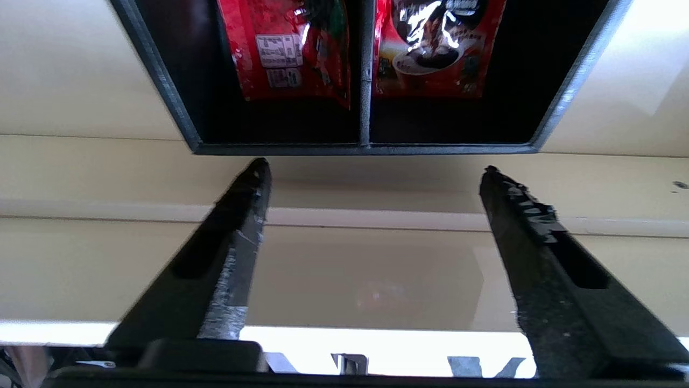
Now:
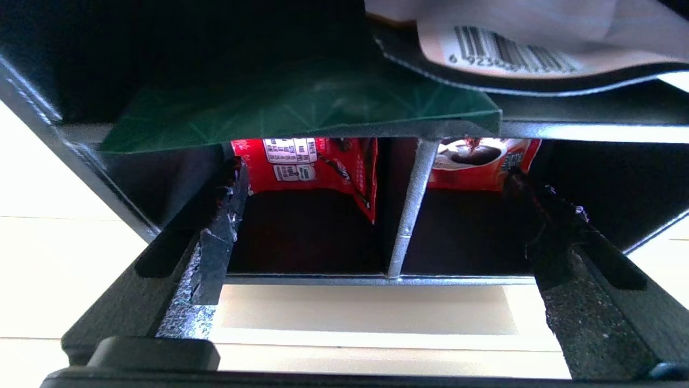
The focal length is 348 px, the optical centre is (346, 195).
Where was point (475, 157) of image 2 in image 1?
[436, 59]
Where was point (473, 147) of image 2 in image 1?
[434, 48]
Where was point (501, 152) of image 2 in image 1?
[459, 53]
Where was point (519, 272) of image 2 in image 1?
[471, 146]
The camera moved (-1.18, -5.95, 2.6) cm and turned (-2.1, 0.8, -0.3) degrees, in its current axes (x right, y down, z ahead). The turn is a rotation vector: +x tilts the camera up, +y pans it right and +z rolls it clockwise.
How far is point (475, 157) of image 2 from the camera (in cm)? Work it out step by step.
Match in image 1: (436, 59)
Lens distortion: small
With the camera's turn undone = (436, 59) rotated by (2.1, -0.8, 0.3) degrees = (433, 45)
Parallax in y = 45 − 157 = -112 px
Pixels from centre = 45 − 195 = -150 px
Depth = (focal length × move down − pixels from centre × move ahead) ÷ parallax = (348 × (-5.95) − (-150) × 2.6) ÷ (-112) = (-2070.6 − (-390)) ÷ (-112) = -1680.6 ÷ (-112) = 15.0 cm
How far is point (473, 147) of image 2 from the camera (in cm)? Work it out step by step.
Match in image 1: (434, 48)
Lens distortion: small
With the camera's turn undone = (434, 48) rotated by (2.1, -0.8, 0.3) degrees = (431, 34)
Parallax in y = 34 − 147 = -113 px
Pixels from centre = 34 − 195 = -161 px
Depth = (focal length × move down − pixels from centre × move ahead) ÷ parallax = (348 × (-5.95) − (-161) × 2.6) ÷ (-113) = (-2070.6 − (-418.6)) ÷ (-113) = -1652 ÷ (-113) = 14.6 cm
